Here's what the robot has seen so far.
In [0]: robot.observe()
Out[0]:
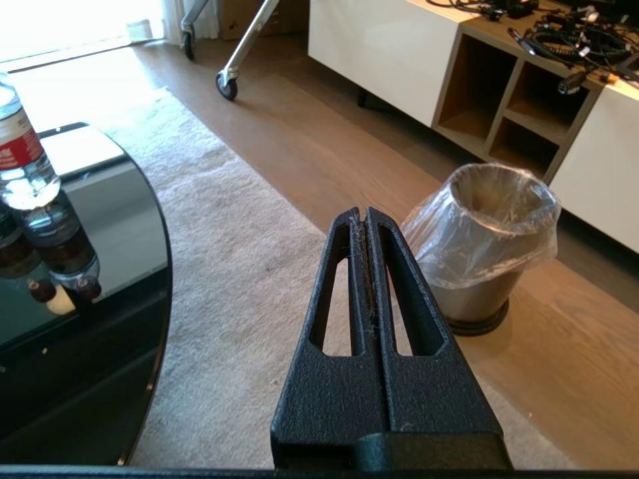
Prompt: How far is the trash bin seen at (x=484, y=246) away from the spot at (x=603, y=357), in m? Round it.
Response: 0.4

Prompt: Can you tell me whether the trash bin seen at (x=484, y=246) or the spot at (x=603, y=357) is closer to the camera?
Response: trash bin seen at (x=484, y=246)

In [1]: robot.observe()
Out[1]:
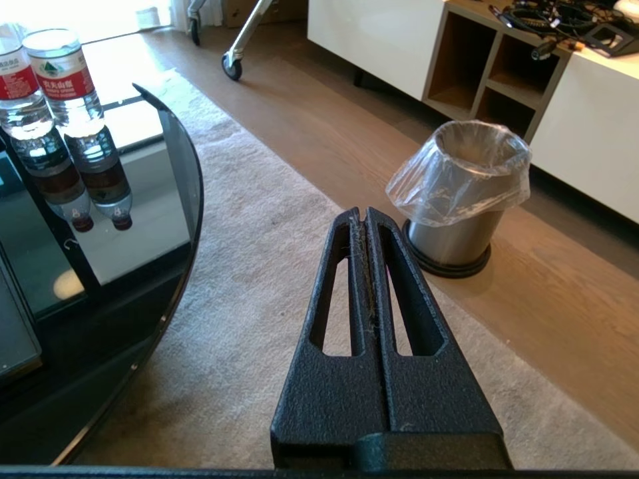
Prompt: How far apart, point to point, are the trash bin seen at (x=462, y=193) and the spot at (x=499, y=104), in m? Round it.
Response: 0.6

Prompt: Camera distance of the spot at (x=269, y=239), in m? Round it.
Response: 1.1

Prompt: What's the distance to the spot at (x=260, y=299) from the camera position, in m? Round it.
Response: 1.0

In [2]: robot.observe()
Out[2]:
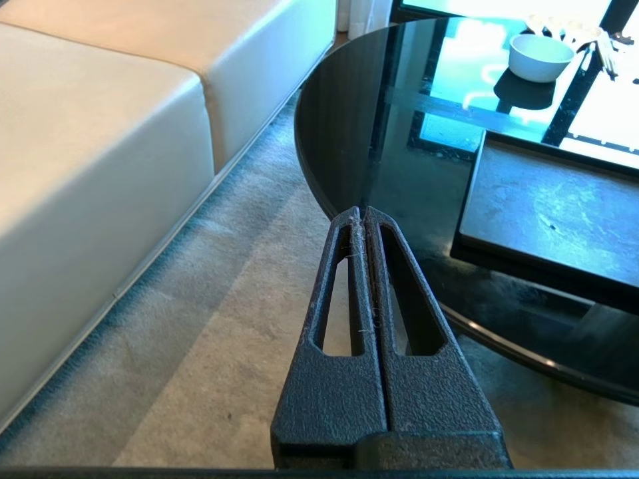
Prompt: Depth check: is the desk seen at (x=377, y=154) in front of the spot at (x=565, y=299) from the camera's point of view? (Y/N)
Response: N

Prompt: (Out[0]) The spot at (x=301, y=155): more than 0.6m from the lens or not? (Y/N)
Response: Y

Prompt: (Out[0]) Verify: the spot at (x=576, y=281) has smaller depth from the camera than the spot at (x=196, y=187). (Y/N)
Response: Y

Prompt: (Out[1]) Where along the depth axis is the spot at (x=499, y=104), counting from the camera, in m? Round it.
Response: 1.3

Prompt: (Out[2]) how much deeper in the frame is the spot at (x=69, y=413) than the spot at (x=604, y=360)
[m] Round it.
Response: 0.4

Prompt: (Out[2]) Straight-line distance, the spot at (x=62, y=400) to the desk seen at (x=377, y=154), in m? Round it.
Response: 0.7

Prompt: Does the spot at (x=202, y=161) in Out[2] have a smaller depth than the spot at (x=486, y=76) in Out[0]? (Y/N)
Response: Y

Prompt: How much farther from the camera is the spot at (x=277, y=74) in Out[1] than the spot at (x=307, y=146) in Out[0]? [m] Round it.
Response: 0.4

